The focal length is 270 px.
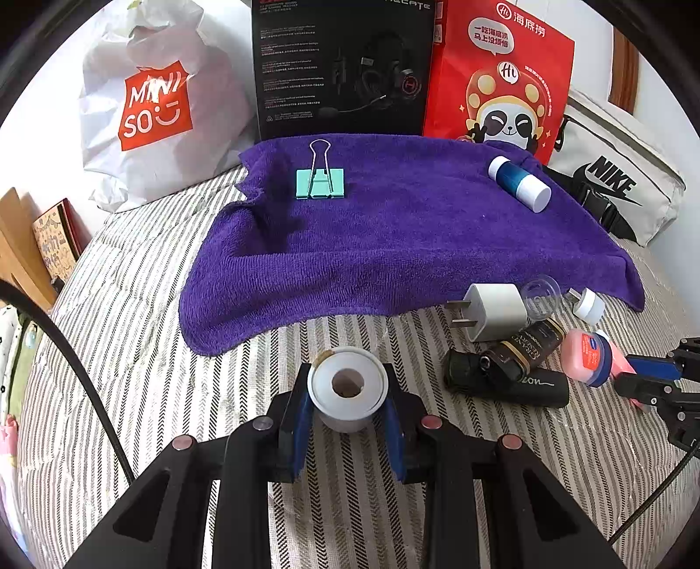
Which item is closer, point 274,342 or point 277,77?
point 274,342

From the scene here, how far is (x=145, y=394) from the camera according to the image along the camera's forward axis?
0.115m

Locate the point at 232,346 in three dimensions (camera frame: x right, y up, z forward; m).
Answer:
(-0.062, -0.024, 0.137)

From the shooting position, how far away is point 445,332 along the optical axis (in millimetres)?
143

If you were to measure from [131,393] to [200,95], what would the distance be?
260 mm

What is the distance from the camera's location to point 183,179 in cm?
24.4

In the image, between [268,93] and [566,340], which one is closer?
[566,340]

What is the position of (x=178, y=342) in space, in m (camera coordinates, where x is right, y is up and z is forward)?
(-0.100, -0.023, 0.137)

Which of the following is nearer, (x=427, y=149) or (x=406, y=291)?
(x=406, y=291)

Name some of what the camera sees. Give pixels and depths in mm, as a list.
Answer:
- hollow core [347,385]: 102 mm

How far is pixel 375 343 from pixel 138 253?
0.732 feet

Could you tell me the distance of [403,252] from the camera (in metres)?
0.129

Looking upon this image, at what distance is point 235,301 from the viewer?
12.5 cm

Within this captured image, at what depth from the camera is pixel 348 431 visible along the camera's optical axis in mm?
102

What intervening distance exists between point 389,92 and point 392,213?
0.186 meters

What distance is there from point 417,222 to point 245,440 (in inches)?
7.46

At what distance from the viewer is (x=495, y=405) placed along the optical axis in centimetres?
11.5

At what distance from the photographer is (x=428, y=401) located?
0.392ft
